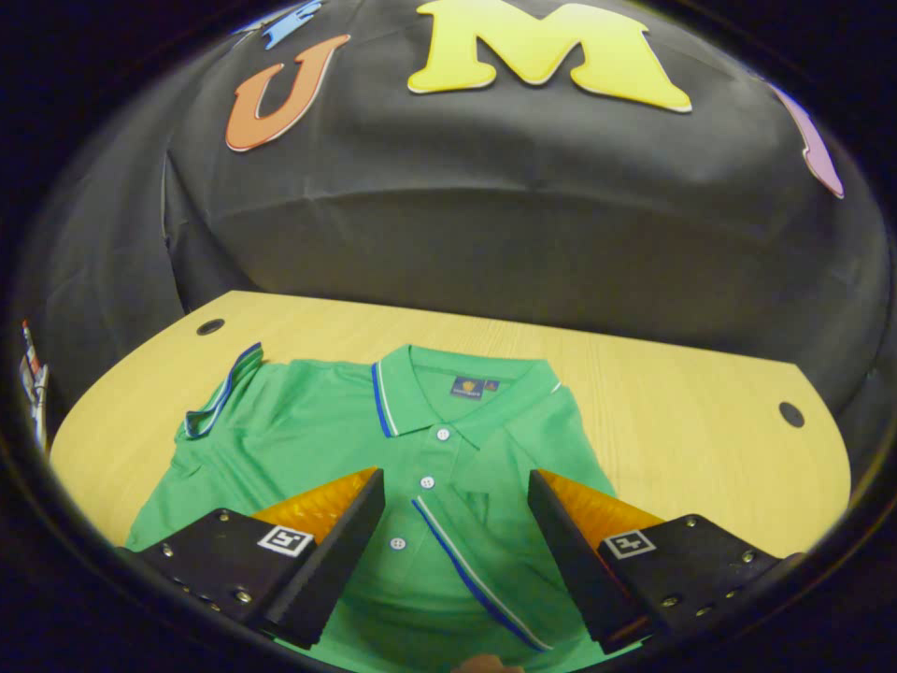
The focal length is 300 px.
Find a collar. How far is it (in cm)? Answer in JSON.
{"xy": [402, 403], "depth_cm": 24.2}
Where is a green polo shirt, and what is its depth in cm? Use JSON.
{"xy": [455, 419], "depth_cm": 23.6}
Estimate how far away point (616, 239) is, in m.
0.286
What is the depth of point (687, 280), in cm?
28.4
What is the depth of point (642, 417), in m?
0.228
